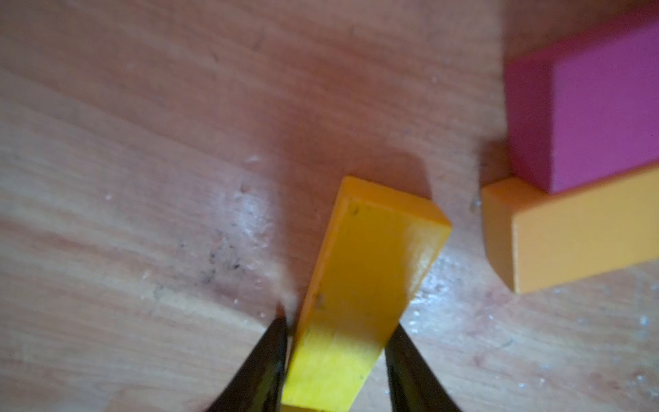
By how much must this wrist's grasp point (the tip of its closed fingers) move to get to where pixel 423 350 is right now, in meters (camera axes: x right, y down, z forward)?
(0.039, 0.011, 0.005)

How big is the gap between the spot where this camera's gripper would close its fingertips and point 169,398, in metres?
0.093

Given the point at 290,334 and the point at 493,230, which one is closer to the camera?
the point at 493,230

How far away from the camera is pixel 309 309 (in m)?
0.072

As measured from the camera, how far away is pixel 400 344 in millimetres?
77

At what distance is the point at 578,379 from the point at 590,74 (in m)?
0.137

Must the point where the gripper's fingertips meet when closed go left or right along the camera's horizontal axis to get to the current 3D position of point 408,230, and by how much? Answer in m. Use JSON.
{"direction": "right", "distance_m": 0.019}

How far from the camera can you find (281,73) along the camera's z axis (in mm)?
57

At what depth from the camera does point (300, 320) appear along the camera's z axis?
0.280ft

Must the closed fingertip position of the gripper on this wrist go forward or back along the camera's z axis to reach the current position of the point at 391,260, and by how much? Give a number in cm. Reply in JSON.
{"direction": "back", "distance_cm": 3.3}

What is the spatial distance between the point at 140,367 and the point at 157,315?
0.036m

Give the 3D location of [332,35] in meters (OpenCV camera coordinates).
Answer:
(0.000, -0.036, 0.054)

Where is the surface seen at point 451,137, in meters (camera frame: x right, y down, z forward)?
(0.033, -0.016, 0.063)

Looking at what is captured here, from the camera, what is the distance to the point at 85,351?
10.0 cm

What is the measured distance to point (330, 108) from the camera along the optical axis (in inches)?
2.38

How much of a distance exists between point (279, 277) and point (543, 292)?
0.323ft

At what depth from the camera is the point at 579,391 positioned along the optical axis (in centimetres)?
11.2

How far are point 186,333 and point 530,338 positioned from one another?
143 mm

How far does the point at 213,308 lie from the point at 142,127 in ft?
0.209

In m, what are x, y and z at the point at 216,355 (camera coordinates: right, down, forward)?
(-0.051, 0.063, 0.100)

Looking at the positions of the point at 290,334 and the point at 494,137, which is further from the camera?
the point at 290,334

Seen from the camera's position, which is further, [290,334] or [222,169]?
[290,334]

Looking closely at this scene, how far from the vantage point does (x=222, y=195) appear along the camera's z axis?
0.070 meters

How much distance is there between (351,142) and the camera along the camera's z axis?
0.210 feet

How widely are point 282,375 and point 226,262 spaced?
0.153ft
